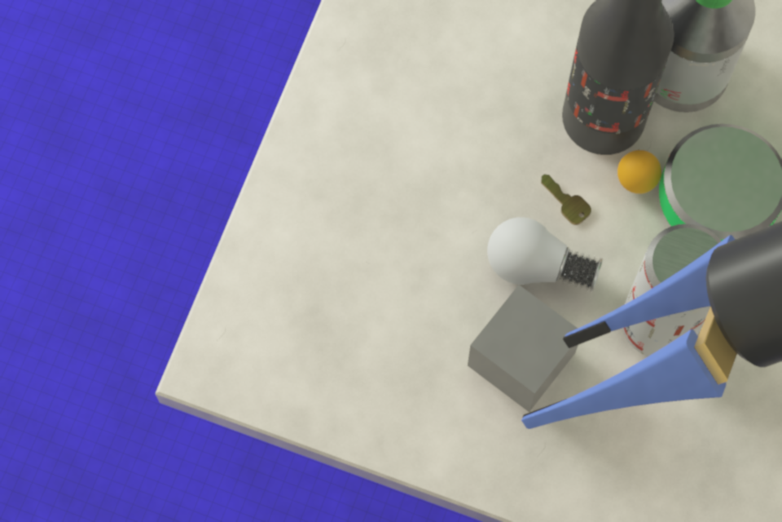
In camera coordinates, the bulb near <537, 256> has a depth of 121 cm.
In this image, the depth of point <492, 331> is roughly 118 cm.
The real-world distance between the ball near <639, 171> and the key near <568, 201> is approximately 6 cm.
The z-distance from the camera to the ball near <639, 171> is 124 cm.
